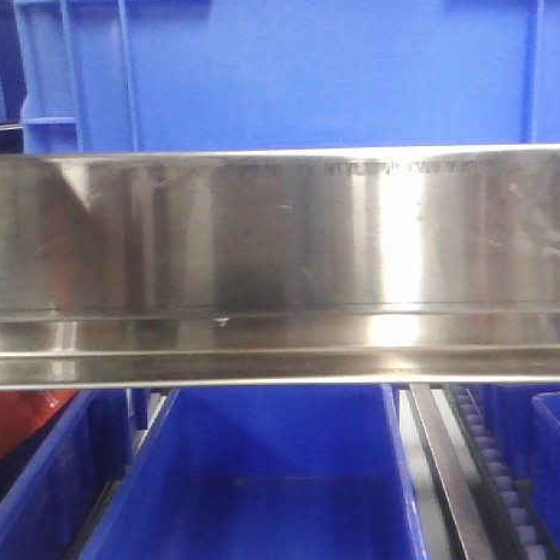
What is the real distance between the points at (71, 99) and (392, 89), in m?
0.159
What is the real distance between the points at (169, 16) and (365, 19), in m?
0.094
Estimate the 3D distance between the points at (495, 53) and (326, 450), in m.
0.729
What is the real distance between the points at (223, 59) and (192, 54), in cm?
1.5
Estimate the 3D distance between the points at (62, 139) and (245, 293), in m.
0.136
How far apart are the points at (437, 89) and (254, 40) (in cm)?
9.2
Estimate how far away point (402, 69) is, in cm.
28.9
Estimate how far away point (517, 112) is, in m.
0.294
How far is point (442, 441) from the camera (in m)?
0.980
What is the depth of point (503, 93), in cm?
29.2
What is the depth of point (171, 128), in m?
0.297
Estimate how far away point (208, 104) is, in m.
0.294
